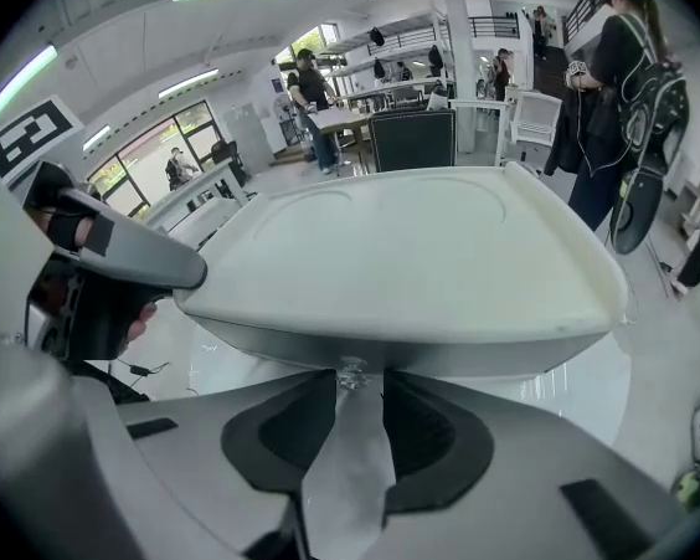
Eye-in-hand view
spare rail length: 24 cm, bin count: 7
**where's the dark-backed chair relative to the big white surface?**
It's just behind the far edge of the white surface.

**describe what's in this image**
A fisheye view from a gripper with dark-padded jaws facing a large pale, smooth-topped object, in a bright workspace with people, tables and shelving in the background.

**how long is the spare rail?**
The spare rail is 24 cm long.

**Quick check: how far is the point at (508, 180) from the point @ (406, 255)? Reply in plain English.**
The distance separating the point at (508, 180) and the point @ (406, 255) is roughly 108 millimetres.

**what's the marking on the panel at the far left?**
It has a black and white blocky pattern, like a fiducial marker.

